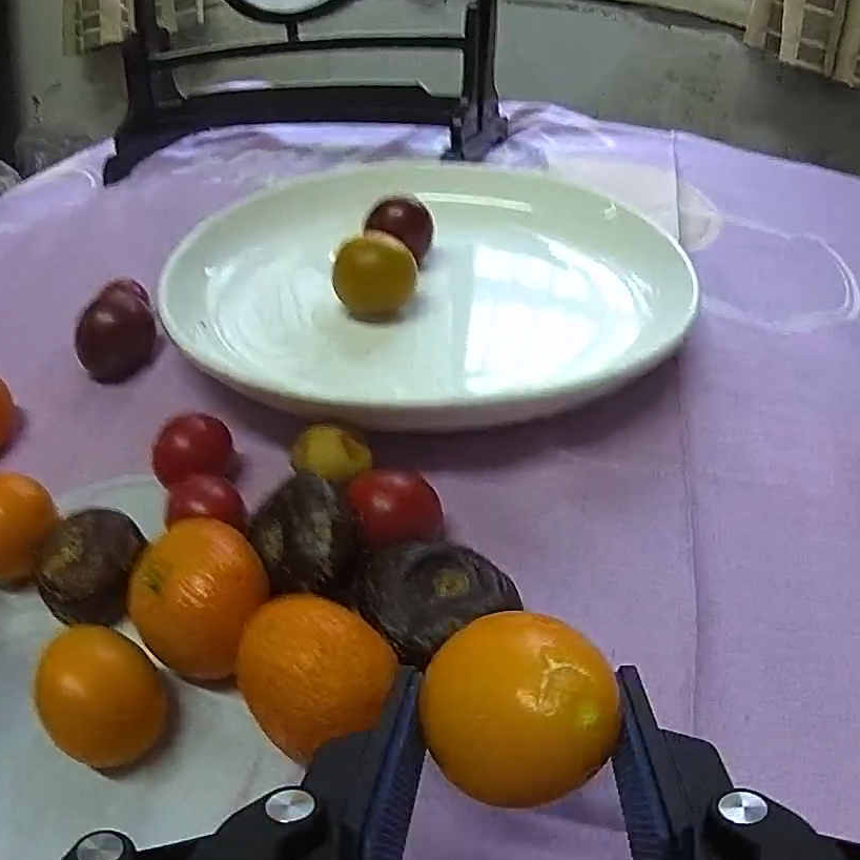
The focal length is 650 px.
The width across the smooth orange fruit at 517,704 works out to 1.3 inches.
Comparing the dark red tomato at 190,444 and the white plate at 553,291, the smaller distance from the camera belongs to the dark red tomato.
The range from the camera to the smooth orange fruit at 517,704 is 3.9 inches.
